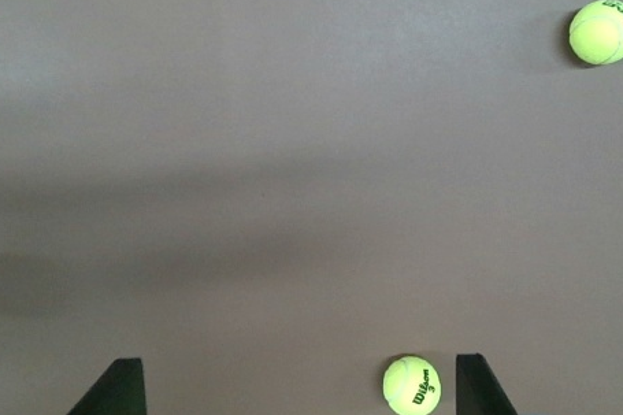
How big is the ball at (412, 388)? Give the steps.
Actual size ≈ 6.7 cm
Opposite edges: (389, 365), (433, 408)
Size in pixels = √((433 − 389)² + (408 − 365)²) = 62 px
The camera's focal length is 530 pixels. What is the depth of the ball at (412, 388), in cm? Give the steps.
Depth = focal length × actual size / size in pixels = 530 × 6.7 / 62 = 57.3 cm
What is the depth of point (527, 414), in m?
0.666
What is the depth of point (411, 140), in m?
0.612
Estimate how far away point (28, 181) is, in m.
0.632
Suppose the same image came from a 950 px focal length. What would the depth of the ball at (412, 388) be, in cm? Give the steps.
Depth = focal length × actual size / size in pixels = 950 × 6.7 / 62 = 102.7 cm
